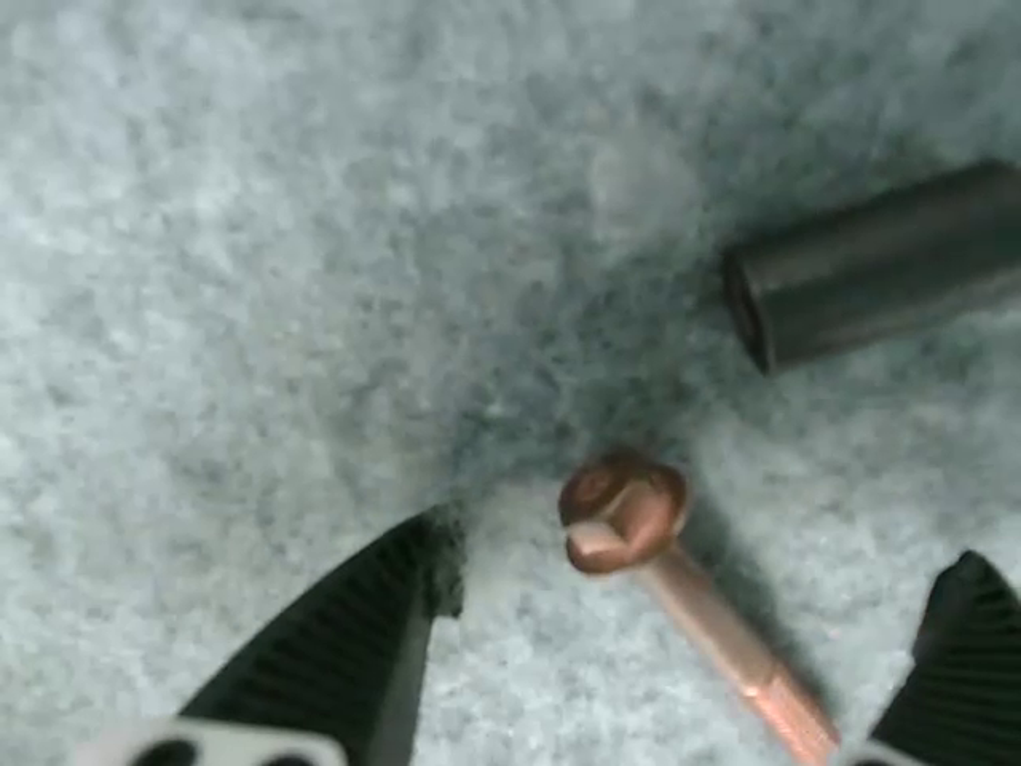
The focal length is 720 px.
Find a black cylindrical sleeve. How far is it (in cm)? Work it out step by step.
Position in the image: (922, 254)
Endpoints: (863, 204), (904, 330)
Size in pixels = sqrt((904 - 863)^2 + (330 - 204)^2) = 133 px
Actual size: about 1.6 cm
Depth = focal length * actual size / size in pixels = 720 * 1.6 / 133 = 8.7 cm
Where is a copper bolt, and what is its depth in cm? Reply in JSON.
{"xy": [626, 503], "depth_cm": 9.8}
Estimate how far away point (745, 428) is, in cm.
10.3
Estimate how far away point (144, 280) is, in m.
0.10
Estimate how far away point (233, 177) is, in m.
0.09
